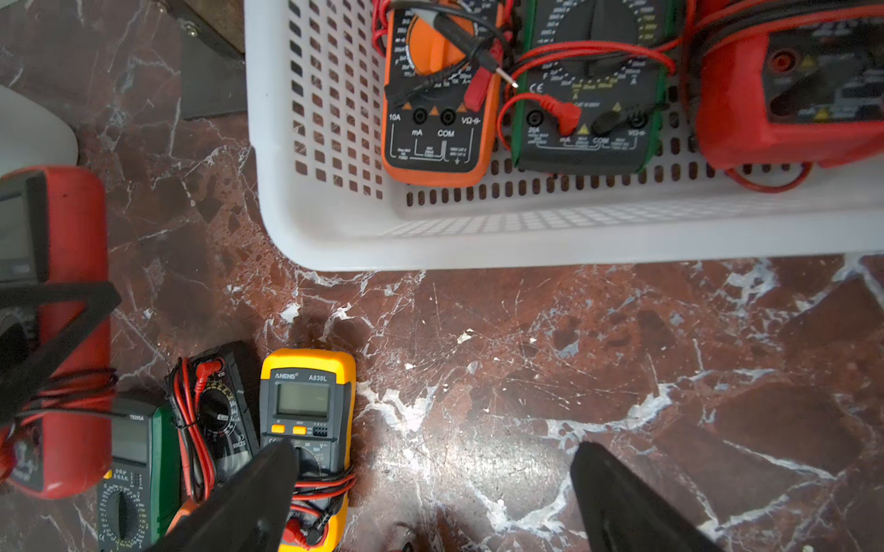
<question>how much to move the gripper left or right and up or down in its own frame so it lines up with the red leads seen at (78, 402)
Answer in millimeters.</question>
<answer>left 217 mm and down 60 mm</answer>
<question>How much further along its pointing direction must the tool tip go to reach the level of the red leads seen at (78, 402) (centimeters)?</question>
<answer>7.3 cm</answer>
